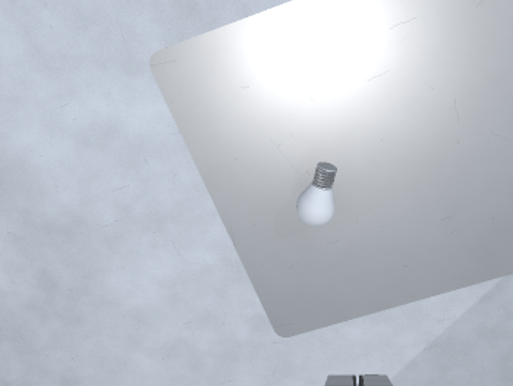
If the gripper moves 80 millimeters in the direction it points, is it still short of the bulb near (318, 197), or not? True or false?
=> true
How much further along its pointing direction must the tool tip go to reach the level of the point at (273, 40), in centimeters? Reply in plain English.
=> Along where the gripper points, the separation between its tips and the point at (273, 40) is 17.8 centimeters.
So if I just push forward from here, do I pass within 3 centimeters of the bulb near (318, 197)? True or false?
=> false
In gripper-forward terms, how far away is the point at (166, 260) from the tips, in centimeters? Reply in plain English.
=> In the pointing direction, the distance still to close between the jaws and the point at (166, 260) is 16.6 centimeters.
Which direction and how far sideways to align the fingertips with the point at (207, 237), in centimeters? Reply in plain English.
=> The arm's lateral step to align the jaws with the point at (207, 237) is 7.4 centimeters left.
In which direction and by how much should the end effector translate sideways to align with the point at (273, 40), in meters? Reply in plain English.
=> Measured left/right from the fingertips, the point at (273, 40) sits 0.029 meters left.
